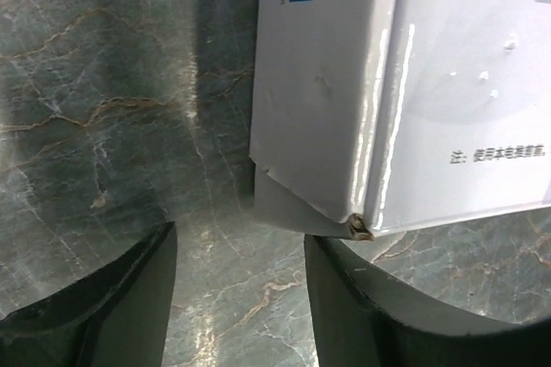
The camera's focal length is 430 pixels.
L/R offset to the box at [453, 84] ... 5.0 centimetres right.
